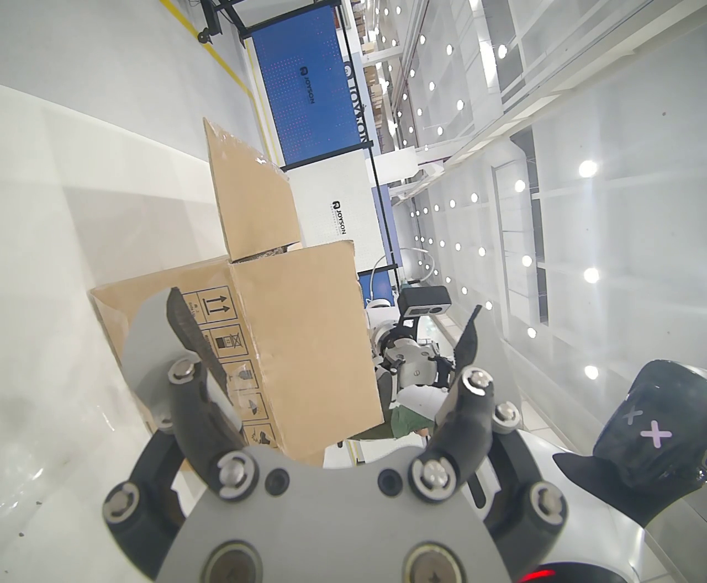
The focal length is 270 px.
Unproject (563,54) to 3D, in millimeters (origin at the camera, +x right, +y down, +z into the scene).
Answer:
(2998, -3214, 3129)

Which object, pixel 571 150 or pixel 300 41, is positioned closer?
pixel 300 41

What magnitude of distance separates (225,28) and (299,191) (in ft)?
5.390

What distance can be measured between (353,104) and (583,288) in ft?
14.524

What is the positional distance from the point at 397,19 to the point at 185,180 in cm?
777.1

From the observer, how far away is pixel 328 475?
5.7cm

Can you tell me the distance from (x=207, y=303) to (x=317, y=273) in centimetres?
10.6

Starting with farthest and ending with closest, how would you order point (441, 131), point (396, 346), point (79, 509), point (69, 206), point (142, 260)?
1. point (441, 131)
2. point (396, 346)
3. point (142, 260)
4. point (69, 206)
5. point (79, 509)

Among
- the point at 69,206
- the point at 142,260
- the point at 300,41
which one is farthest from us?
the point at 300,41

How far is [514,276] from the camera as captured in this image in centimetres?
536.6

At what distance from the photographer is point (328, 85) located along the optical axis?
8.791 feet

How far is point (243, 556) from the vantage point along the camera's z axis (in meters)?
0.046

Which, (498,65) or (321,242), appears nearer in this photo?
(321,242)

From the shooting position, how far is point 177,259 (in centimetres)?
39.0

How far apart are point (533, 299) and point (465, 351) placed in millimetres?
6257

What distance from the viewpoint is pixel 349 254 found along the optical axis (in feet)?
0.890

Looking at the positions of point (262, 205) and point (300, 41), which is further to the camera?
point (300, 41)

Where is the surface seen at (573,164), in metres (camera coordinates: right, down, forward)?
(3.540, -1.977, 3.733)

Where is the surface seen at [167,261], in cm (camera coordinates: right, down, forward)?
(-24.3, -4.9, 37.2)

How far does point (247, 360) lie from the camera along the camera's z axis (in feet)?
0.832

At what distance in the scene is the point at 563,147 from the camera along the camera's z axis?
3797 millimetres

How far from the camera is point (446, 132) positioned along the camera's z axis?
19.292ft

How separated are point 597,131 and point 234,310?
5.272 metres
